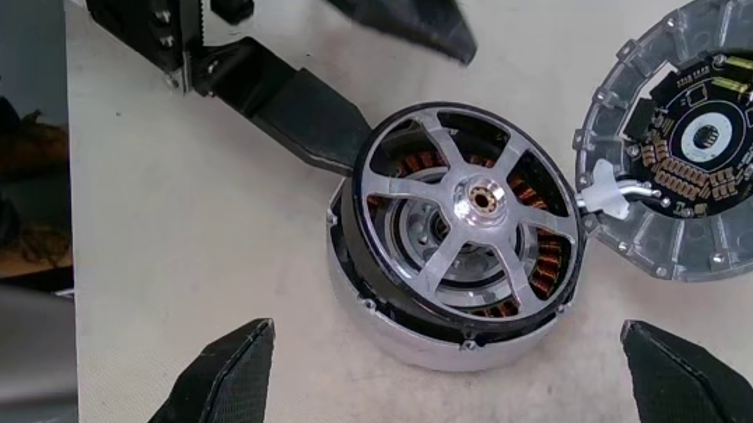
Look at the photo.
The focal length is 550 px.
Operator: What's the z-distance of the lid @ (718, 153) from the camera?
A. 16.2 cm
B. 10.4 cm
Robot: A
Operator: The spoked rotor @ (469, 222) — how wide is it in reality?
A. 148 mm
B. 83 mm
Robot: B
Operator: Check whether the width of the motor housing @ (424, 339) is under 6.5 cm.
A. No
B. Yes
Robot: A
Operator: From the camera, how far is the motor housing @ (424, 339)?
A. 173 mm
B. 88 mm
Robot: A
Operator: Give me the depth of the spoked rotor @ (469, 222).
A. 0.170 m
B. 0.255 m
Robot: A
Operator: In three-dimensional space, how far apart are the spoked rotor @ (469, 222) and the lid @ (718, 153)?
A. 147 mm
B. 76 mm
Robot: B
